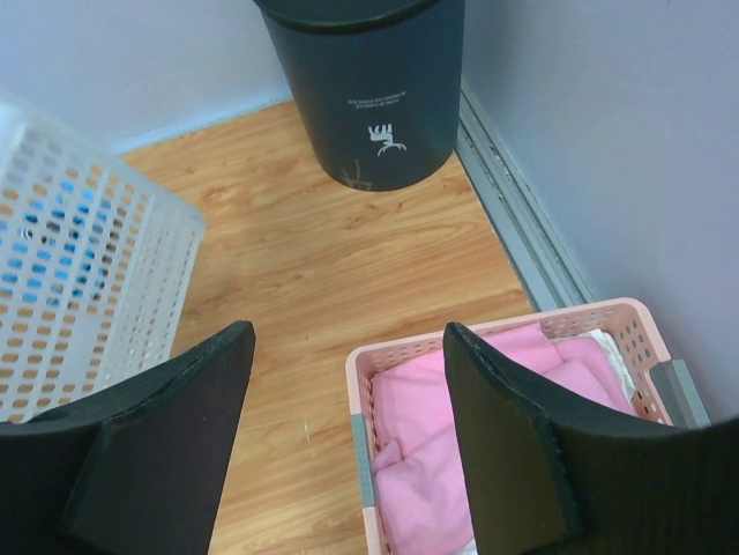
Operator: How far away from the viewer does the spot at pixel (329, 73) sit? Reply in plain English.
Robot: About 46.6 centimeters from the camera.
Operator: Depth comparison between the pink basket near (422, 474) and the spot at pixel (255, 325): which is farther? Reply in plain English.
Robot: It would be the spot at pixel (255, 325).
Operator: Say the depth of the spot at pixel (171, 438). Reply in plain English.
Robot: The spot at pixel (171, 438) sits about 8.8 centimeters away.
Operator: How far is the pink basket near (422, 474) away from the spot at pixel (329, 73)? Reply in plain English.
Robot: Estimated: 40.5 centimeters.
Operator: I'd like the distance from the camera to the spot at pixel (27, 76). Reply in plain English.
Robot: About 63.4 centimeters from the camera.
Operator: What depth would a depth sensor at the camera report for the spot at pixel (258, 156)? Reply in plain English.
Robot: The spot at pixel (258, 156) sits about 70.8 centimeters away.
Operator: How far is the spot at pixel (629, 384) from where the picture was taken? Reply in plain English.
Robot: The depth is 45.0 centimeters.
